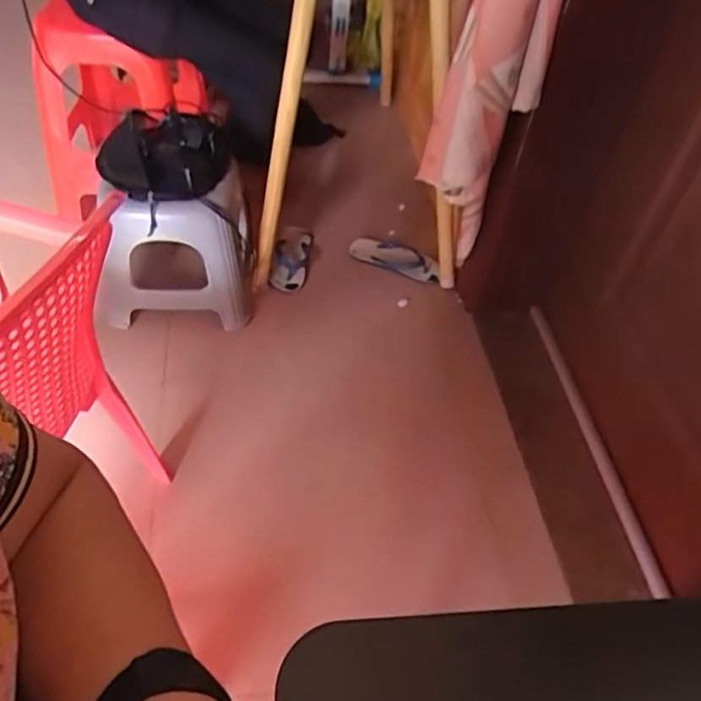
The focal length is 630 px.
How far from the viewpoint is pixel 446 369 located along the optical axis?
1484mm

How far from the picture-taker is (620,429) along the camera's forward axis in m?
1.348

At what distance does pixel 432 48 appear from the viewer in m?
1.296

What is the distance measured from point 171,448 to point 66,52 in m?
0.820

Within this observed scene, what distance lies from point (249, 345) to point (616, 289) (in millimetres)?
798

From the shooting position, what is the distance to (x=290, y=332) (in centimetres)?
150.6

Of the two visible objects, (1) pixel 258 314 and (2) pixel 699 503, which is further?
(1) pixel 258 314

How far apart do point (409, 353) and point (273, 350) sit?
1.066 ft

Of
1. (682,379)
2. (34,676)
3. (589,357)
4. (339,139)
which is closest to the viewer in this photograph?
(34,676)

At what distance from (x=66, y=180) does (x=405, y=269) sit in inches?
31.92

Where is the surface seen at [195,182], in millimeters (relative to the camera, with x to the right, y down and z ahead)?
(-285, -308, 1160)

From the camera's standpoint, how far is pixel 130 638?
1.002 feet

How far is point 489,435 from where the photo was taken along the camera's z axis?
140.7 cm

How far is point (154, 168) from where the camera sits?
118.6cm

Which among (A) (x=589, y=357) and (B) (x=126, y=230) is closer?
(B) (x=126, y=230)

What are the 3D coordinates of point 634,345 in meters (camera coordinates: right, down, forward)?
(0.553, -0.009, 1.228)

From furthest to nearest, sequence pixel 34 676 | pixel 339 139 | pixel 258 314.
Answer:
pixel 339 139 > pixel 258 314 > pixel 34 676

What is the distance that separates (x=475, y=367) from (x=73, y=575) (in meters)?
1.237

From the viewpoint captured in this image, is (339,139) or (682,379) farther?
(339,139)

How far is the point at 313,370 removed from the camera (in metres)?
1.513

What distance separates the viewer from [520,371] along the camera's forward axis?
1536 mm

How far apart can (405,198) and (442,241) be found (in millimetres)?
254

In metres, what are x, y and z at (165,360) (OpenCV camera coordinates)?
(-0.406, 0.021, 1.389)
